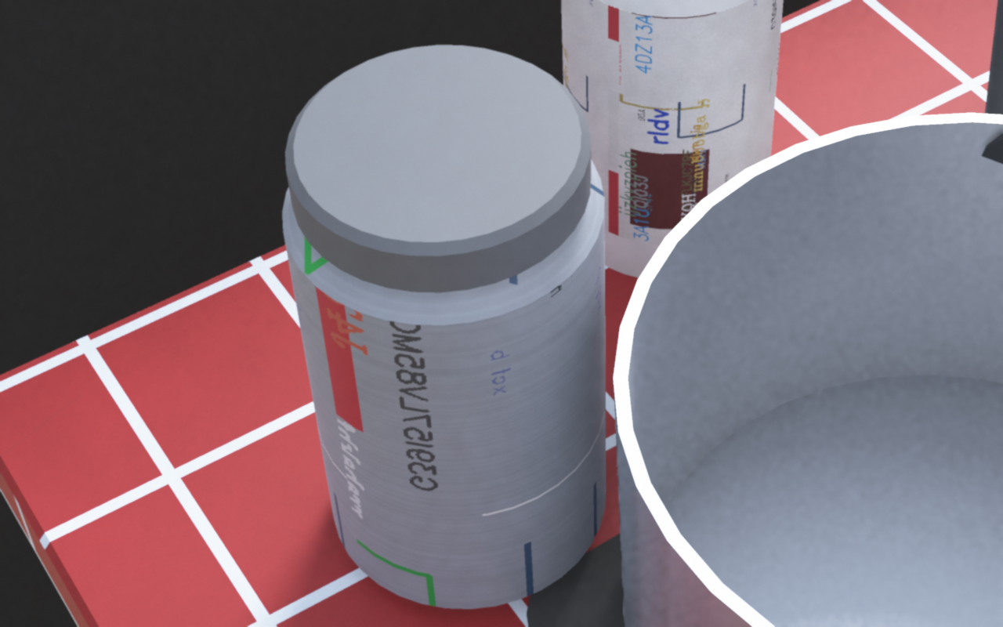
Quick one: depth of point (868,568)? Use cm. A rough figure will do. Answer in a sentence. Answer: Seen from the camera, point (868,568) lies at a depth of 50 centimeters.
The jar at (453,320) — depth? Use cm. A rough figure will do. Answer in a sentence. Answer: By my estimate, the jar at (453,320) is 42 centimeters from the camera.
What distance separates point (871,303) from the camera? Use cm. A rough figure will do. Answer in a sentence. Answer: The z-distance from the camera to point (871,303) is 52 centimeters.
What's the as-the-crow-flies distance from the jar at (453,320) to point (868,568)? Use cm. A rough figure will do. Answer in a sentence. Answer: distance from the jar at (453,320) to point (868,568) is roughly 15 centimeters
Measure point (871,303) to point (386,44), straight line. Use cm. A rough figure will do. Answer in a sentence. Answer: The actual distance between point (871,303) and point (386,44) is close to 31 centimeters.
What distance separates point (386,44) from the camera? Use cm. A rough figure will do. Answer in a sentence. Answer: From where the picture was taken, point (386,44) is about 77 centimeters away.
